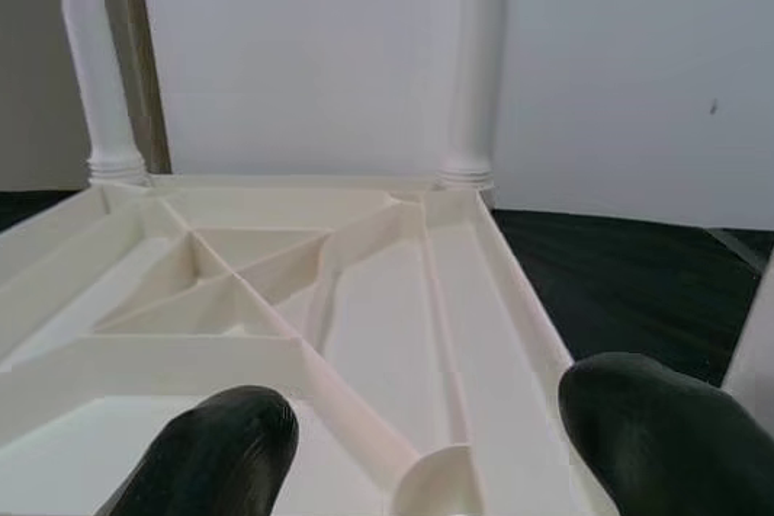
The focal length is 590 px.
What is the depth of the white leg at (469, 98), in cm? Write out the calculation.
Actual span ~ 4.0 cm
Edges: (453, 97), (497, 100)
Span in pixels = sqrt((497 - 453)**2 + (100 - 97)**2) = 44 px
Depth = focal length * actual span / span in pixels = 590 * 4.0 / 44 = 53.6 cm
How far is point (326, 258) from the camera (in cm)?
40.9
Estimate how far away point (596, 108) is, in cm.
53.5
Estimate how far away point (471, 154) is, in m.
0.534
